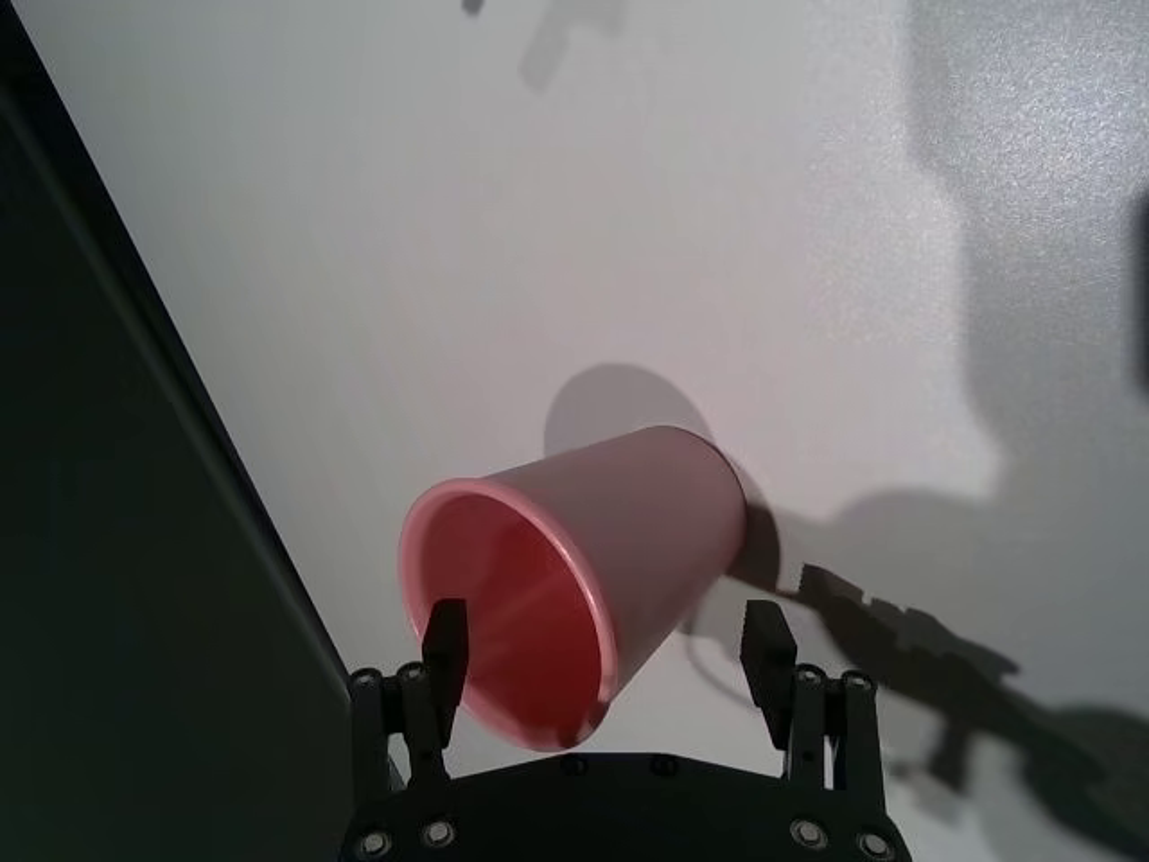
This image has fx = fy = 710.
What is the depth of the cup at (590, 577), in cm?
16.3
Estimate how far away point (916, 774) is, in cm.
19.4
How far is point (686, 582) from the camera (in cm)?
17.4
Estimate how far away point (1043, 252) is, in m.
0.148
